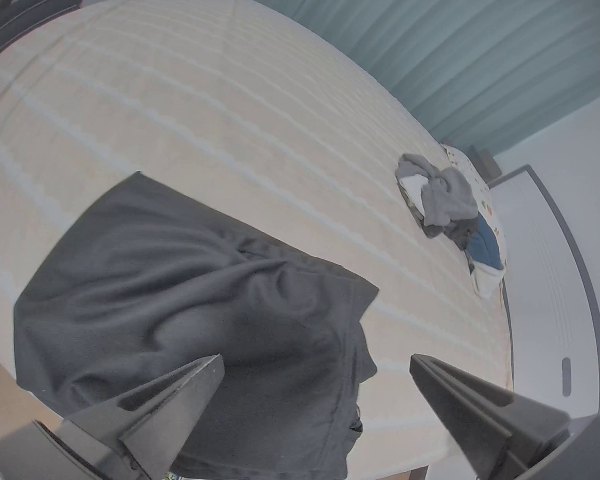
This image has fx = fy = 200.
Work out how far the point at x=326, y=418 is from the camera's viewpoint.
roughly 14.2cm
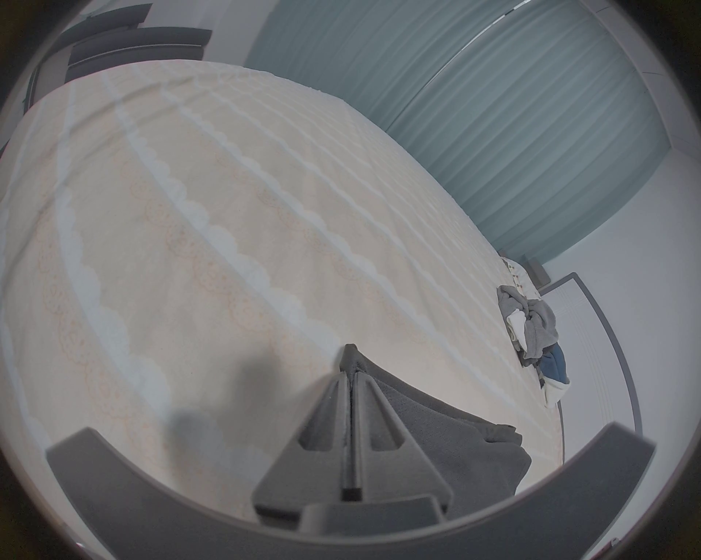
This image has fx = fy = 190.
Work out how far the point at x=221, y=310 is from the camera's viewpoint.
roughly 8.4cm
